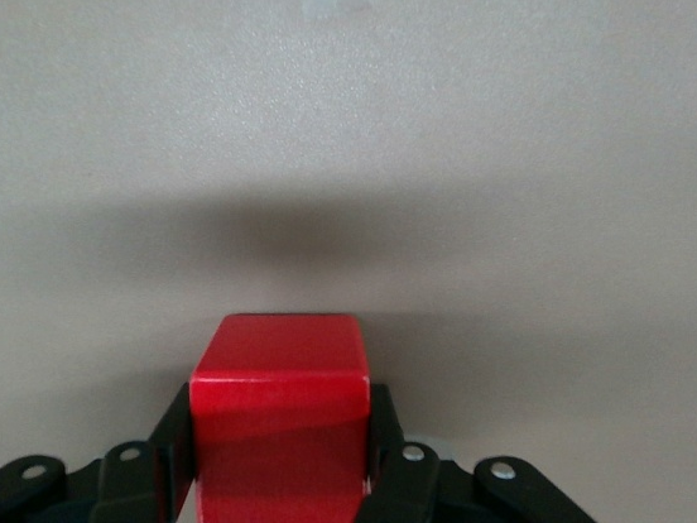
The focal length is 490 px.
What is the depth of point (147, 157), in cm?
17.0
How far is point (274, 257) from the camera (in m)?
0.176
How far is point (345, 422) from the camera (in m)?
0.136
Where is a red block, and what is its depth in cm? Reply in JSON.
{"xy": [280, 380], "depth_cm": 13.5}
